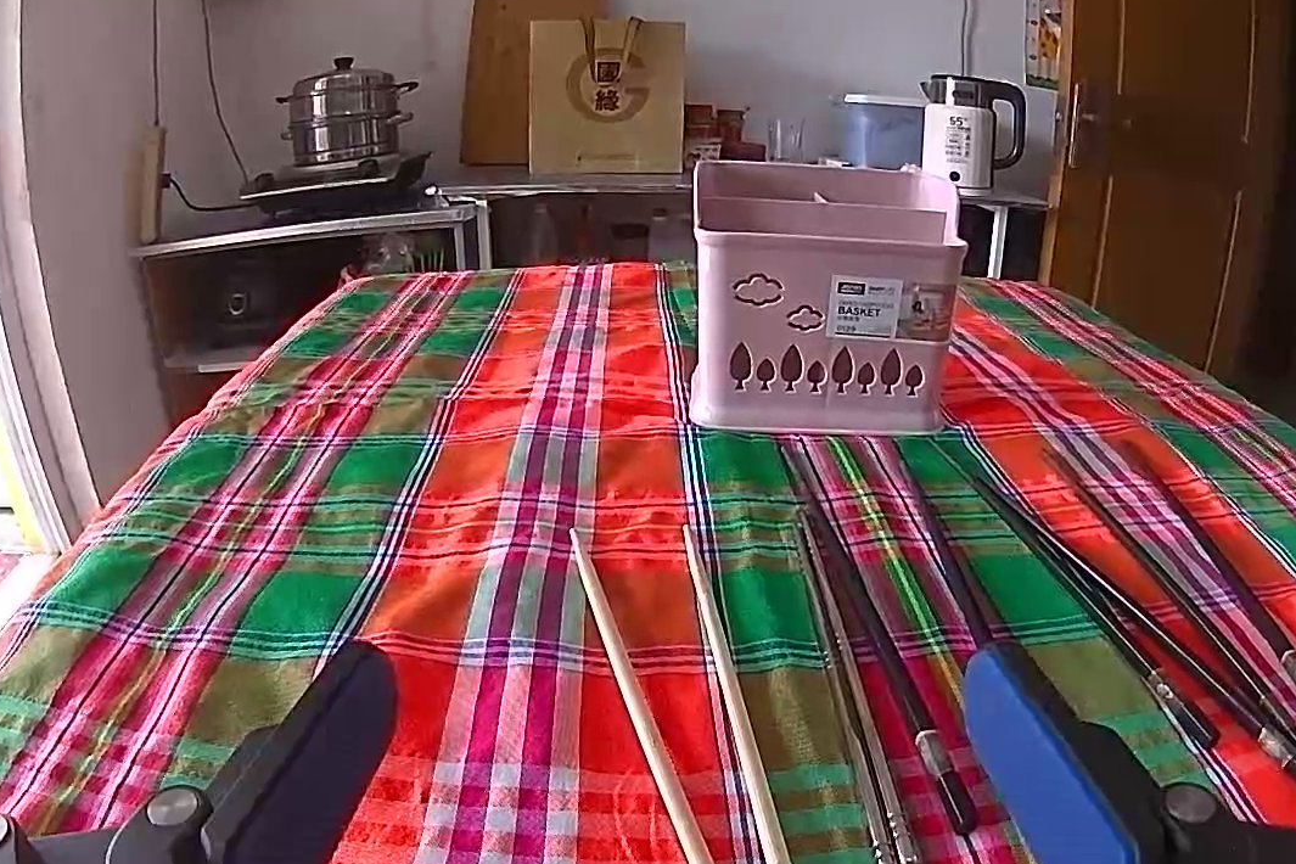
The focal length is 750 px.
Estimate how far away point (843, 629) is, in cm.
26.2
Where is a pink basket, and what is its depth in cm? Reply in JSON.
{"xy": [830, 275], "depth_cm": 37.8}
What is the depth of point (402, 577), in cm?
28.4
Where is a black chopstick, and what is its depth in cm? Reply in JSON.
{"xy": [845, 572], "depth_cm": 29.3}
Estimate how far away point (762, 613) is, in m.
0.270
